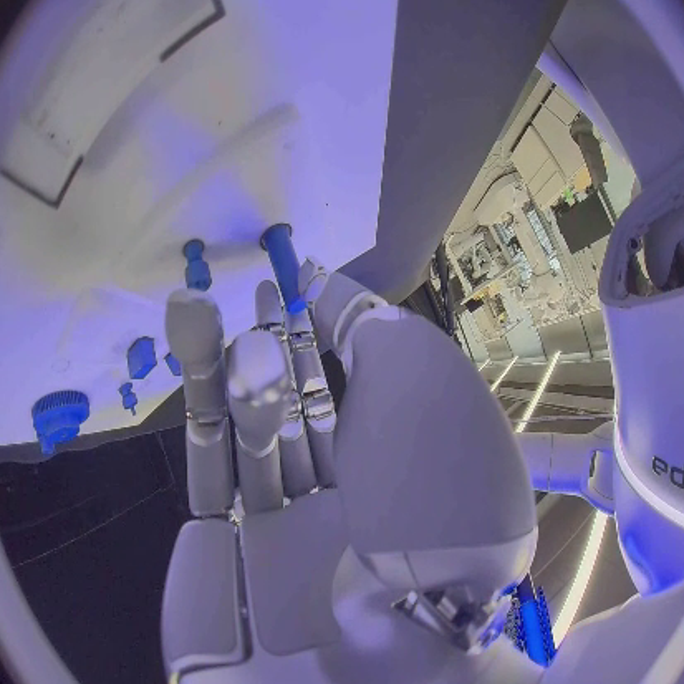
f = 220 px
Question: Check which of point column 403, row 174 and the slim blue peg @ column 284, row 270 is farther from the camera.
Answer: Point column 403, row 174.

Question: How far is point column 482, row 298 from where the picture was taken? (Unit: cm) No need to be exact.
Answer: About 259 centimetres.

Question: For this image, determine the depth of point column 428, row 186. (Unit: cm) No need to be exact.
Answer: About 19 centimetres.

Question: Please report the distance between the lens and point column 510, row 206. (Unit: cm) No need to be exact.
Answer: About 200 centimetres.

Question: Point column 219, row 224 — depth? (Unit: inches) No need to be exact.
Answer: About 4 inches.

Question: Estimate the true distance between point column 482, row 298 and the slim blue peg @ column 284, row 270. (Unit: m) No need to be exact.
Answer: About 3.14 metres.

